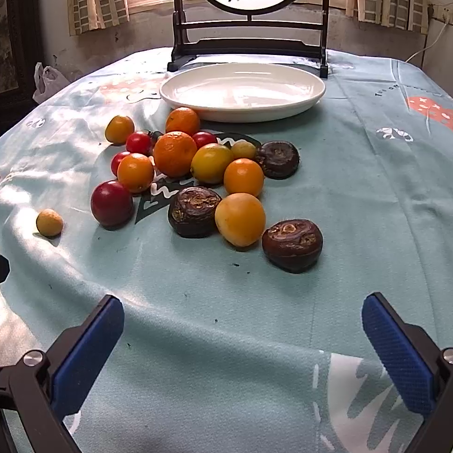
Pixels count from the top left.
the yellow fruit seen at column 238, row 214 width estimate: 35 mm.
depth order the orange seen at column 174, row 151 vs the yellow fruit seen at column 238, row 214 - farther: The orange.
